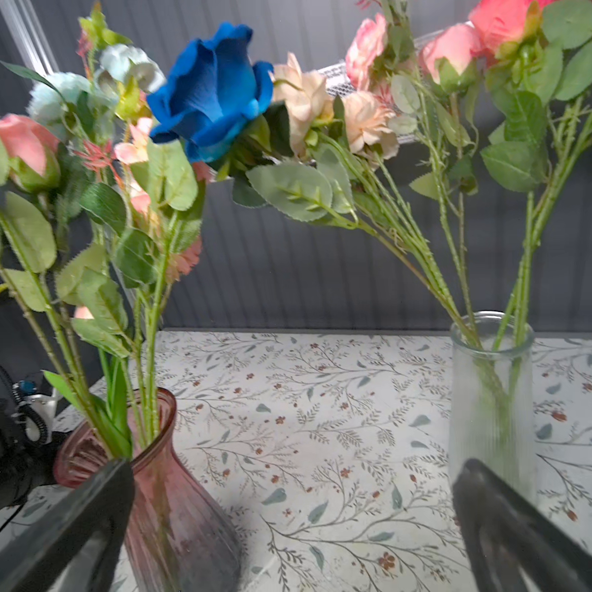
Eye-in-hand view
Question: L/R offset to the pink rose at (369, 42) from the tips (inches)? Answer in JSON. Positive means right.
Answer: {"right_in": 3.1}

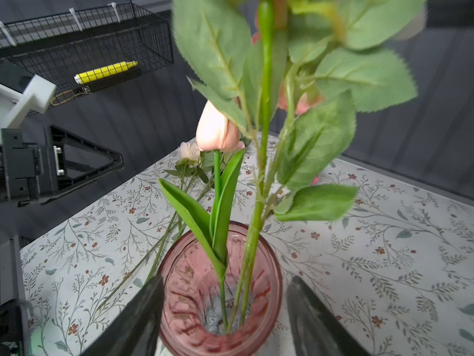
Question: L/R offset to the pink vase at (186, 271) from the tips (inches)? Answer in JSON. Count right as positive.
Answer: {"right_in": -1.4}

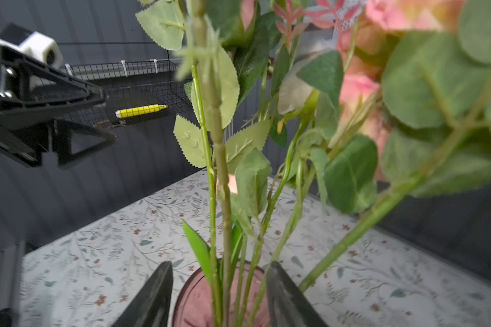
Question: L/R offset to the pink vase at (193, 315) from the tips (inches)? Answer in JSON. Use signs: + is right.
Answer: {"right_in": -0.9}

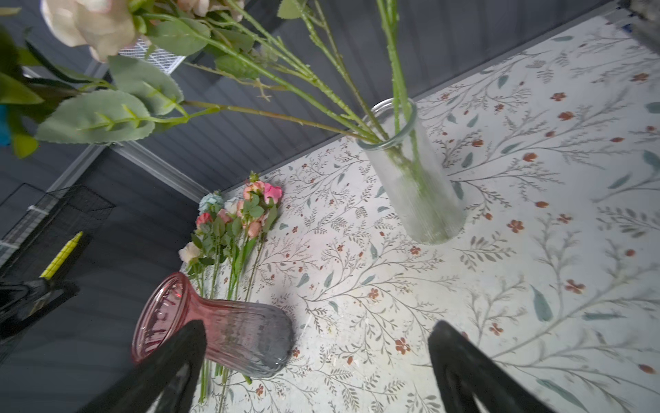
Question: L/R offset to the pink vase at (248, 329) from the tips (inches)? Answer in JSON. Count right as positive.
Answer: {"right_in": -3.9}

